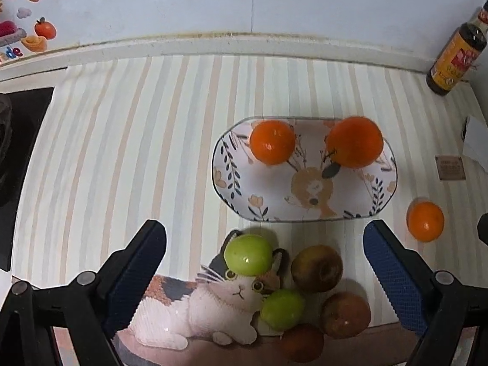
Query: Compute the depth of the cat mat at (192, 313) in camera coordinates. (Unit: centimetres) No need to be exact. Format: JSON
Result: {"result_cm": 30}
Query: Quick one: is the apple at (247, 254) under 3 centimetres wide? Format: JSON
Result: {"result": false}
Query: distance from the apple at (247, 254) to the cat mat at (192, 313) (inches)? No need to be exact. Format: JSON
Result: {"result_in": 5}
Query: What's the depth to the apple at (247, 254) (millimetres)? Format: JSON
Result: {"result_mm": 296}
